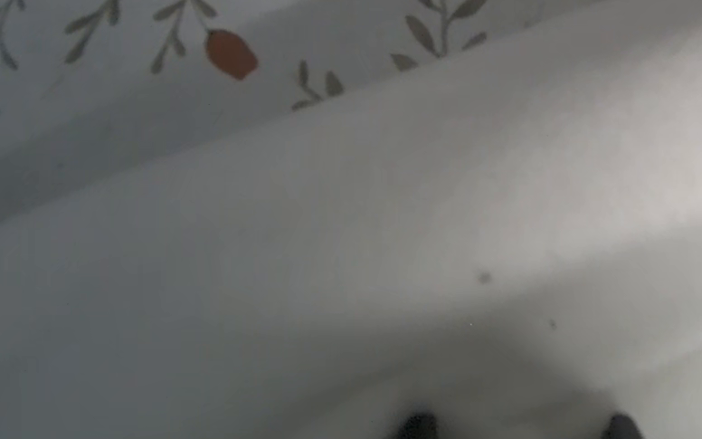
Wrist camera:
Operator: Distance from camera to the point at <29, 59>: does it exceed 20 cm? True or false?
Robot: False
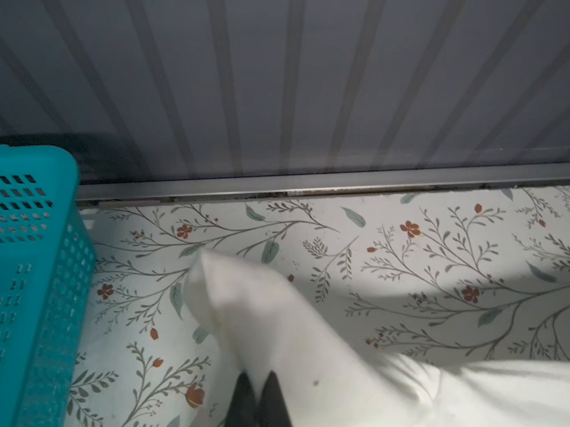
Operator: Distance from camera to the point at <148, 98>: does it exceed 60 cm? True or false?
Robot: False
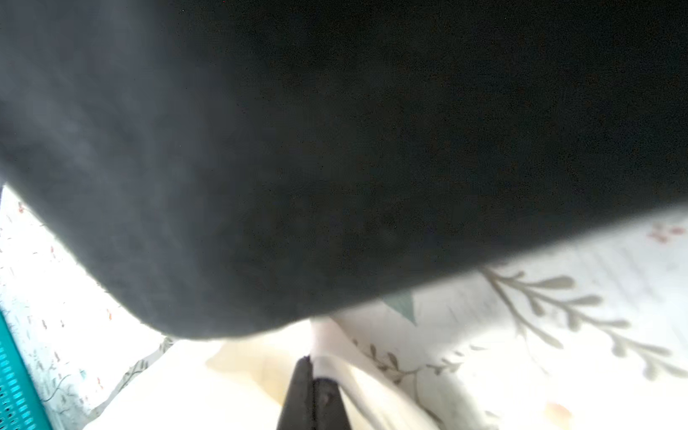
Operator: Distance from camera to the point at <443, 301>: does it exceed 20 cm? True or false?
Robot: False
